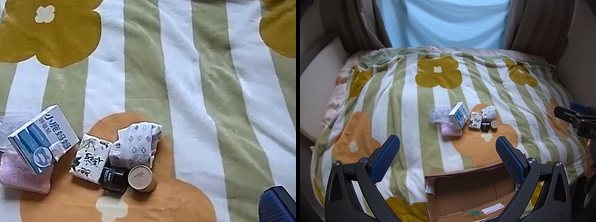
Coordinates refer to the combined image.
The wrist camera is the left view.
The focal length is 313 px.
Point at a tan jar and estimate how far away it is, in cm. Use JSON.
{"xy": [142, 179], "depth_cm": 41.0}
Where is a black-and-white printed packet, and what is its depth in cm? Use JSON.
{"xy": [92, 157], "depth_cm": 43.7}
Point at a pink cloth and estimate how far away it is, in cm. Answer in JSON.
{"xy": [25, 177], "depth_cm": 42.7}
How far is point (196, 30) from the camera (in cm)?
58.8
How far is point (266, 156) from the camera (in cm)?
41.5
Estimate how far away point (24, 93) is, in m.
0.518
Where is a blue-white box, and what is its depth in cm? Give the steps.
Pixel: (40, 139)
Opposite edges: (31, 120), (59, 160)
Apparent size = sqrt((59 - 31)^2 + (160 - 120)^2) = 49 px
Actual size ≈ 7.0 cm
Depth = focal length * actual size / apparent size = 313 * 7.0 / 49 = 44.7 cm
